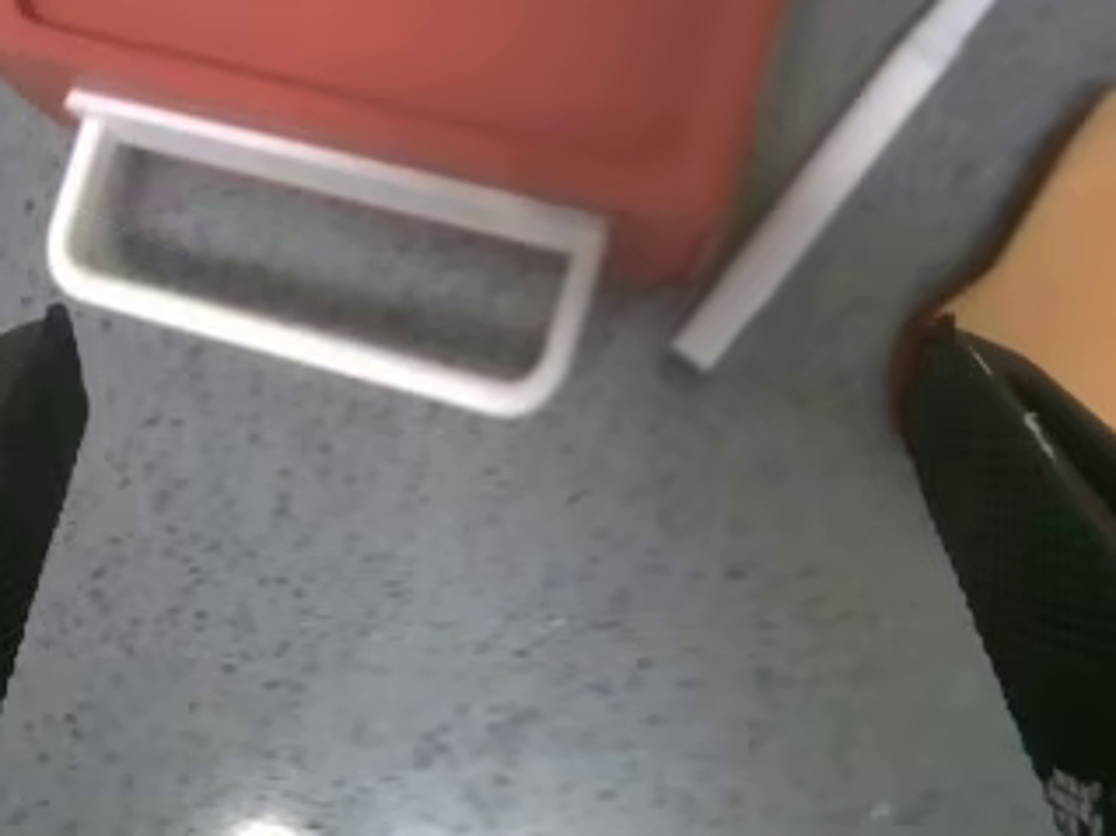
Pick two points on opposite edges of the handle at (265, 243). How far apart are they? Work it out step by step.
Actual span ≈ 14.9 cm
Opposite edges: (62, 191), (584, 326)
Span in the image = √((584 − 62)² + (326 − 191)²) = 539 px
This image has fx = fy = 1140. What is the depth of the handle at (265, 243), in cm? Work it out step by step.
Distance from the camera = focal length × actual span ÷ span in the image = 1140 × 14.9 ÷ 539 = 31.5 cm
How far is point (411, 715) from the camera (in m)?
0.331
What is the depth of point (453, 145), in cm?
26.8
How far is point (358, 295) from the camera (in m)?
0.348
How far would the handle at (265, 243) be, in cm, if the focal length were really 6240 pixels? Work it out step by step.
Distance from the camera = focal length × actual span ÷ span in the image = 6240 × 14.9 ÷ 539 = 172.5 cm
